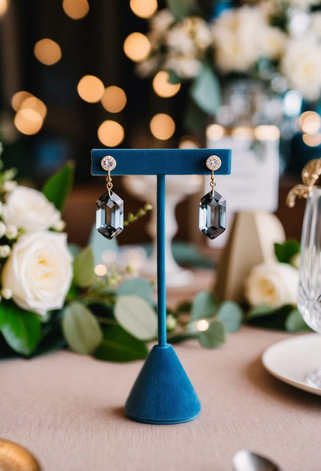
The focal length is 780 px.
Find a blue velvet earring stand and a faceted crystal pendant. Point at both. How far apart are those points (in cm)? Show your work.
Blue velvet earring stand: at (161, 361), depth: about 45.3 cm
Faceted crystal pendant: at (213, 215), depth: about 43.8 cm
Offset across the image: about 9.0 cm
Depth offset = 45.3 - 43.8 = 1.5 cm
Distance = sqrt(offset across the image^2 + depth offset^2) = sqrt(9.0^2 + 1.5^2) = 9.1 cm
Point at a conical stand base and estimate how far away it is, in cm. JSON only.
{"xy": [162, 391], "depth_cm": 44.6}
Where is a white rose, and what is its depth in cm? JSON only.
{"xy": [30, 210], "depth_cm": 56.4}
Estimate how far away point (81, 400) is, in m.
0.480
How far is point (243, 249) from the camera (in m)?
0.680
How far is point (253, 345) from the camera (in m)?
0.589
